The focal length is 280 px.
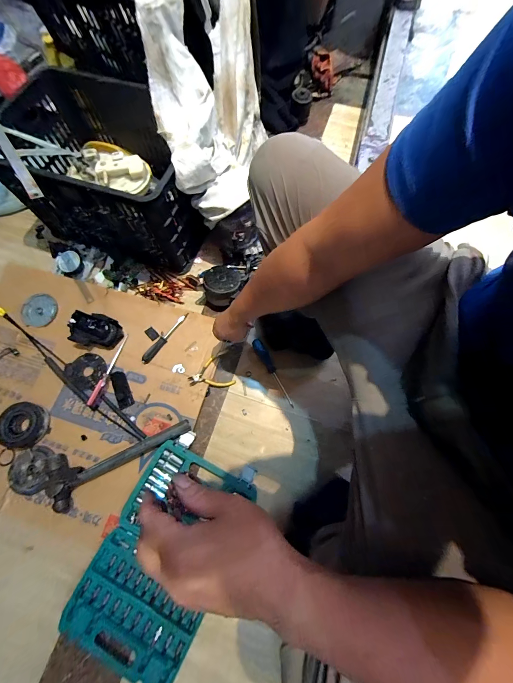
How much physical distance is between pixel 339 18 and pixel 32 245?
1.474 m

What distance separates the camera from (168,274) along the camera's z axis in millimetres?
839

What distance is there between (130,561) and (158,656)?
0.594ft

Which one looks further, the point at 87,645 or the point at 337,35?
the point at 337,35

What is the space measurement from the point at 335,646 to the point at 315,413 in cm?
51.7

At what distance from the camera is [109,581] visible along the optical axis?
1.904ft

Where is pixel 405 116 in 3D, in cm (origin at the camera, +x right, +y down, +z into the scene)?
(58.2, -88.2, 107.6)

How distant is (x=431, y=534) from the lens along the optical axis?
0.284 m

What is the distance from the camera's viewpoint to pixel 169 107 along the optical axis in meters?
0.680

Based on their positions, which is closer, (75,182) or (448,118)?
(448,118)

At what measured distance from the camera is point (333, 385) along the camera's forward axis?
0.715 metres

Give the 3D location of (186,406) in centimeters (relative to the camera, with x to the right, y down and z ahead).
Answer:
(-17.7, 16.4, 69.6)

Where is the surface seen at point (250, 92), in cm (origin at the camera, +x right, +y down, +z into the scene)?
(-1.6, -74.2, 81.8)

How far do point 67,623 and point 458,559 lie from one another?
740 mm

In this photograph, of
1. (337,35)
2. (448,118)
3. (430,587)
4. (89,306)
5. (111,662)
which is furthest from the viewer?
(337,35)

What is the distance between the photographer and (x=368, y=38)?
1.192 metres

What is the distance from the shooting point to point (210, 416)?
2.298 feet

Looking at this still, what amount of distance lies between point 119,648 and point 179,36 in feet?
4.331

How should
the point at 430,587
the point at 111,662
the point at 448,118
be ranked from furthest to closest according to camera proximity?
the point at 111,662 → the point at 430,587 → the point at 448,118

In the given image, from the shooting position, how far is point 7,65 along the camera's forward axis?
942 millimetres

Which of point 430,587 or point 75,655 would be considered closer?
point 430,587

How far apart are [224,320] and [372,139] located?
800mm

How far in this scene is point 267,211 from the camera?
16.63 inches
